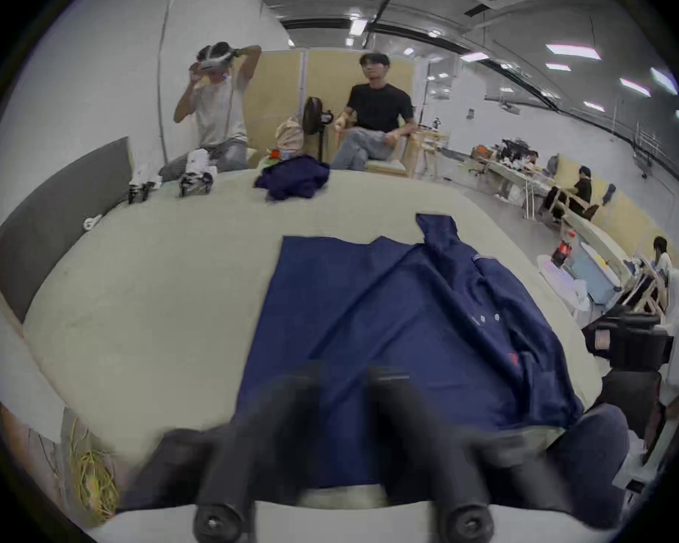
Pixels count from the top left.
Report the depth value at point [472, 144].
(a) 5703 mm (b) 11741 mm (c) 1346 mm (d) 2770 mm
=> a
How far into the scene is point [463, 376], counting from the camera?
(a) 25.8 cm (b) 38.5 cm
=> a
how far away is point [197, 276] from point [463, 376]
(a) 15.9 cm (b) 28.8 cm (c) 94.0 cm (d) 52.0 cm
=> d
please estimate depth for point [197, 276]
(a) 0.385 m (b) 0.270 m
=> a
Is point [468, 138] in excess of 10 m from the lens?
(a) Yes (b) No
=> b
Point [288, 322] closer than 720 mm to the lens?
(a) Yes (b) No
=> a
